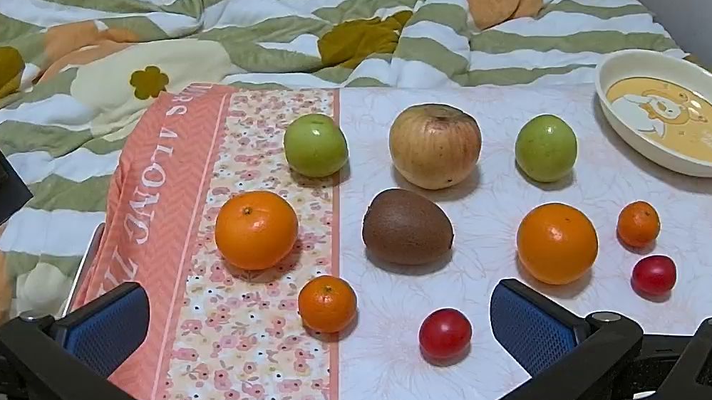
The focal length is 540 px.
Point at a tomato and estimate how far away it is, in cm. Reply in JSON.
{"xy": [446, 333], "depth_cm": 30.6}
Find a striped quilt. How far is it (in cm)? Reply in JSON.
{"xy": [62, 43], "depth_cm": 94.8}
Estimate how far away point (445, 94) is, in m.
0.526
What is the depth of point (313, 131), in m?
0.421
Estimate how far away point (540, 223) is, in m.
0.340
